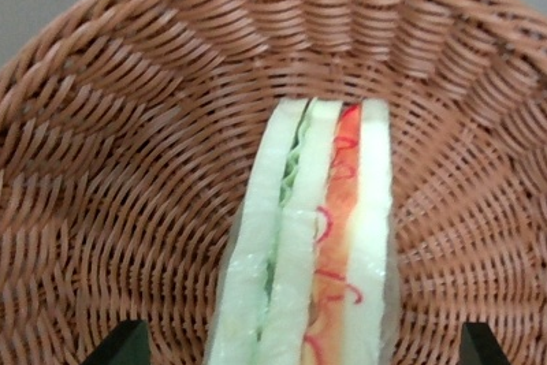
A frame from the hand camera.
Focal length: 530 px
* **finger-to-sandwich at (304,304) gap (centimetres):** 1.3
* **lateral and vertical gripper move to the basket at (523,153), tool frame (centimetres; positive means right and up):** (8.9, 4.3)
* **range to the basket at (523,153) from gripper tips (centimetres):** 12.6
